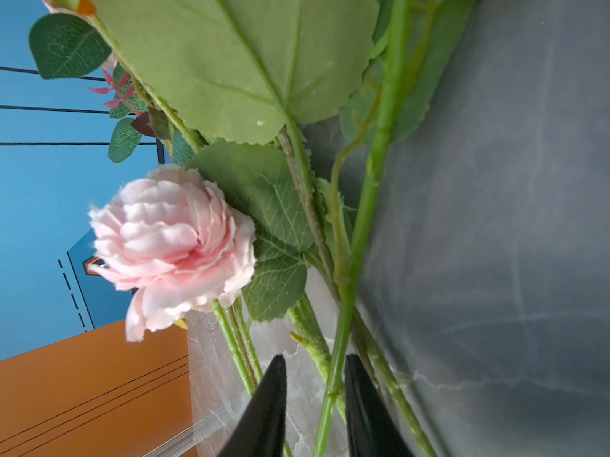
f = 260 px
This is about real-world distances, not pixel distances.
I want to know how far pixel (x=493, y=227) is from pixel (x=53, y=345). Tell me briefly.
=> They're about 644 millimeters apart.
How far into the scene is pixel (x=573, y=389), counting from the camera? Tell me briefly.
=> That's 60 millimeters.
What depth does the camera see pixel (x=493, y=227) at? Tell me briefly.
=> Maybe 67 millimeters.
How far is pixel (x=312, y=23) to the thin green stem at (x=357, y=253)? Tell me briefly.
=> The distance is about 66 millimeters.
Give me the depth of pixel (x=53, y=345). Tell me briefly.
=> Depth: 458 millimeters.
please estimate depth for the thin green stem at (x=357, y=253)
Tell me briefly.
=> Around 88 millimeters.
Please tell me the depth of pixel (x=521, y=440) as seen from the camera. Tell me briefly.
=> Roughly 72 millimeters.
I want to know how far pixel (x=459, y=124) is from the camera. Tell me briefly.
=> Roughly 69 millimeters.
